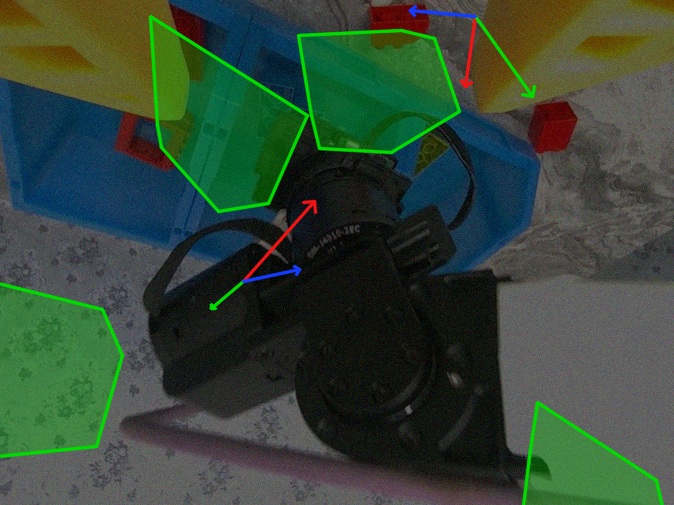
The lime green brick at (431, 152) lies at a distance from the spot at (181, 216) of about 26.3cm.
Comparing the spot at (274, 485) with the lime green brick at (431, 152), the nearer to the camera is the lime green brick at (431, 152).
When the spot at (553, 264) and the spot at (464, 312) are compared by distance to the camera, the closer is the spot at (464, 312).
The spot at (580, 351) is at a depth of 10.5cm.
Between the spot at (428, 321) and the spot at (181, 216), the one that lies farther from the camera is the spot at (181, 216).
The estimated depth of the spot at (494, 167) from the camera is 45.7cm.
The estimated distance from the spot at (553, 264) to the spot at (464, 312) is 60.3cm.
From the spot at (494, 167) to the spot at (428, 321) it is 38.1cm.
